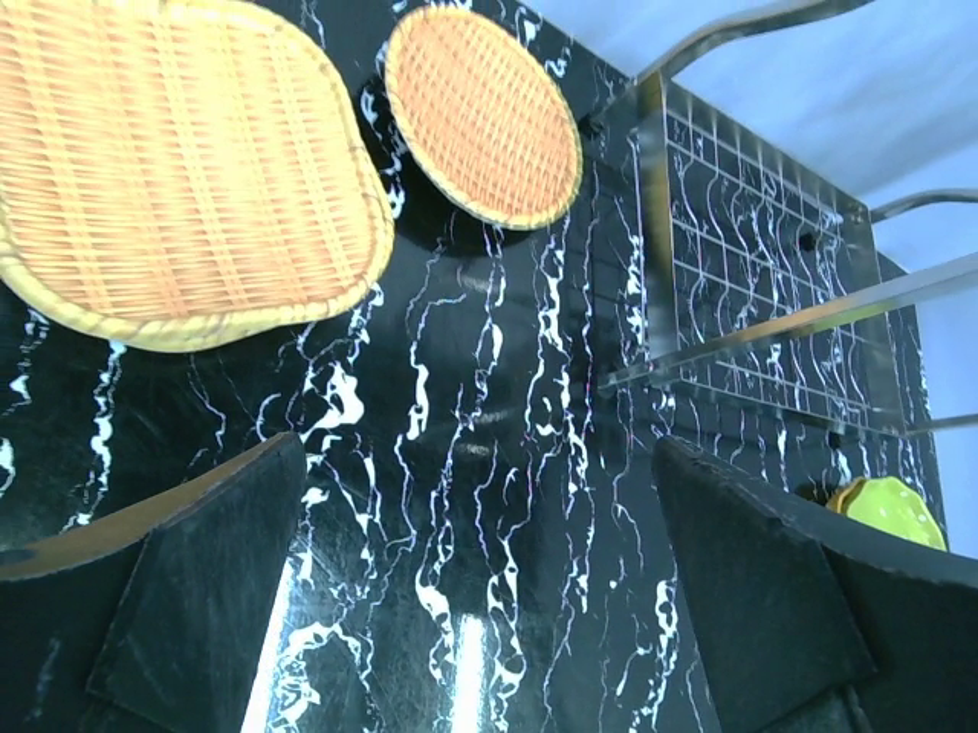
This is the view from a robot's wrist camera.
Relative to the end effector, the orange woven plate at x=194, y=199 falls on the left.
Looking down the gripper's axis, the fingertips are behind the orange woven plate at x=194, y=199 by 20.3 cm.
